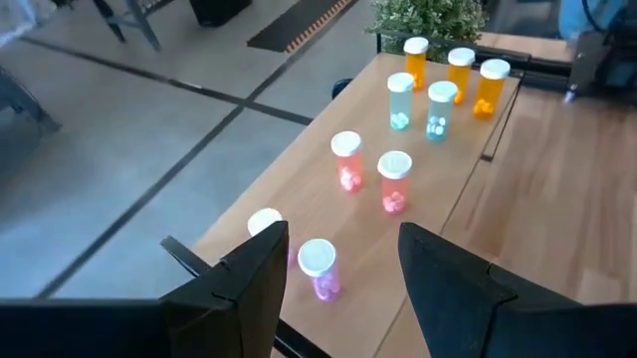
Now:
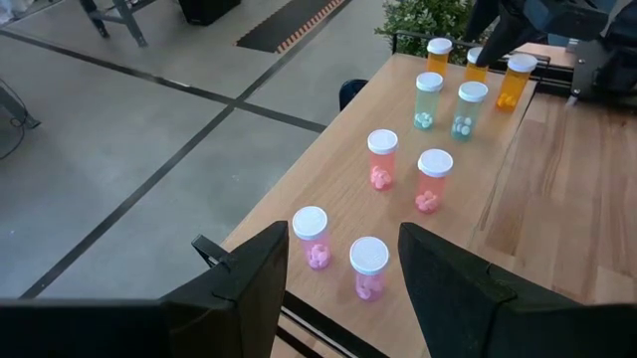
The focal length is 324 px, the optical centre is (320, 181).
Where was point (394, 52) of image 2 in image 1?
[379, 51]
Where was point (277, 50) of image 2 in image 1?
[286, 49]
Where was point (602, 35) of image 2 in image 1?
[603, 27]
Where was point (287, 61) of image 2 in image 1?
[296, 60]
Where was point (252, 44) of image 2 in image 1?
[262, 44]
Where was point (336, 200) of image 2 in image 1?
[307, 201]
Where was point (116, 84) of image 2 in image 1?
[132, 86]
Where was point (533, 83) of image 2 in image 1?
[517, 80]
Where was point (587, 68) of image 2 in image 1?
[586, 62]
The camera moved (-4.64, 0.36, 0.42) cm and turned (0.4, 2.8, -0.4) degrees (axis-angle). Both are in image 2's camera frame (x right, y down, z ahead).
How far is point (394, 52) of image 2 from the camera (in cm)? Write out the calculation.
Match in image 1: (379, 51)
Lens distortion: small
Without the rotation = (379, 51) rotated by (-0.4, -2.8, 0.4) degrees = (364, 55)
Parallax in x = 364 − 394 = -30 px
Pixels from centre = 364 − 320 = 44 px
Depth = (focal length × move right − pixels from centre × move ahead) ÷ parallax = (324 × (-4.64) − 44 × 0.42) ÷ (-30) = (-1503.36 − 18.48) ÷ (-30) = -1521.84 ÷ (-30) = 50.7 cm
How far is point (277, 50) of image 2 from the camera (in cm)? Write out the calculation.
Match in image 1: (286, 49)
Lens distortion: small
Without the rotation = (286, 49) rotated by (-0.4, -2.8, 0.4) degrees = (271, 51)
Parallax in x = 271 − 277 = -6 px, too small to triangulate
Estimated depth ≈ 264.6 cm
